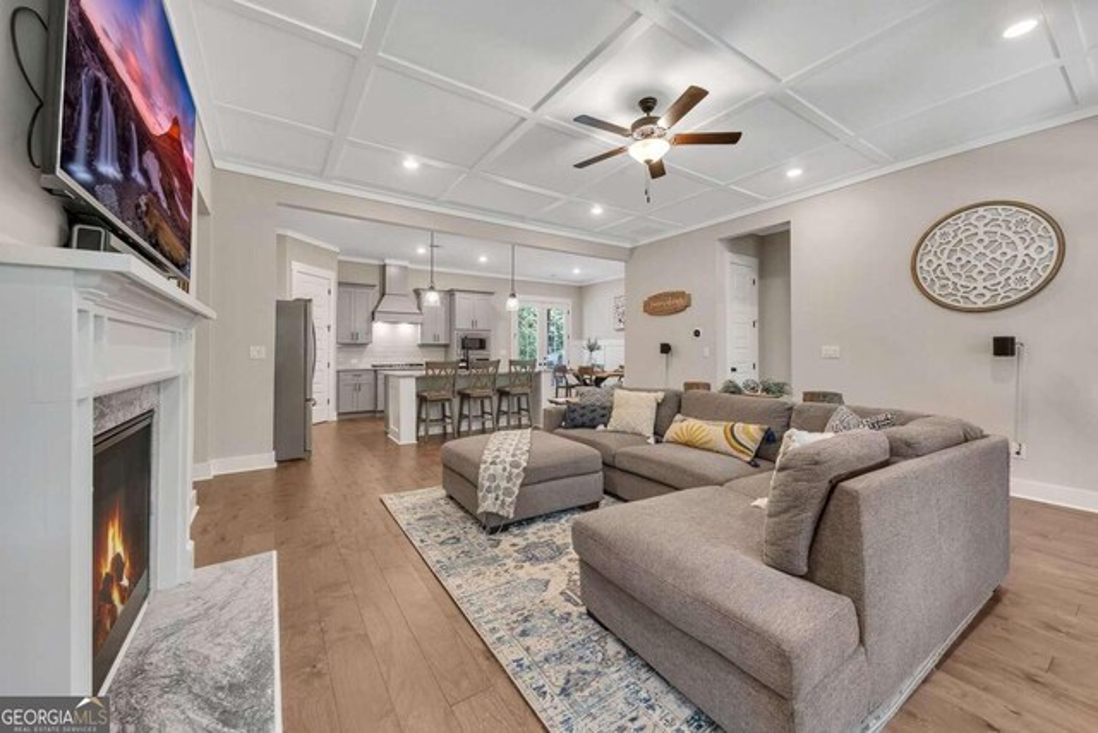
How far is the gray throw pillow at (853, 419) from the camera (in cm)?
236.1
